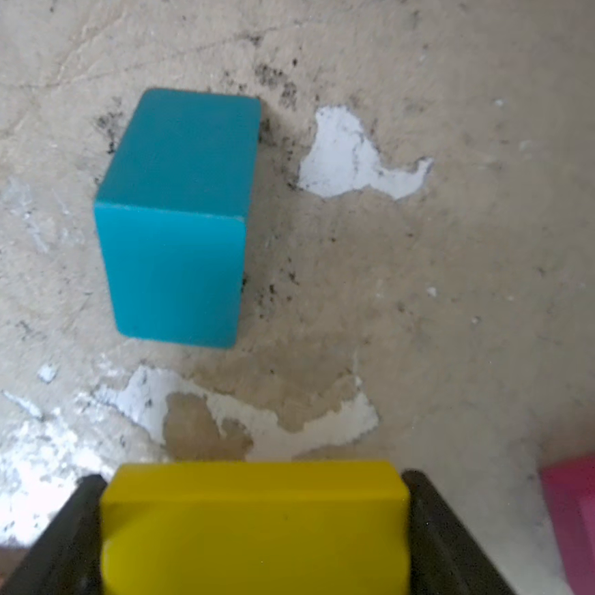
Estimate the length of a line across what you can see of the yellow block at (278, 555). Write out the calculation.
Physical span ≈ 5.1 cm
Opposite edges: (101, 558), (408, 554)
Span in the image = √((408 − 101)² + (558 − 554)²) = 307 px
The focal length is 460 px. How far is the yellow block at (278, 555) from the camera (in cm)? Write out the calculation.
Depth = focal length × physical span / span in the image = 460 × 5.1 / 307 = 7.6 cm
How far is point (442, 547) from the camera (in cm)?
6.9
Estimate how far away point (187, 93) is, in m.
0.113
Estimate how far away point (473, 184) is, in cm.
11.2
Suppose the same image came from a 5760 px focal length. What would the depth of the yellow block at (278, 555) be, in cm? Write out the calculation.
Depth = focal length × physical span / span in the image = 5760 × 5.1 / 307 = 95.7 cm
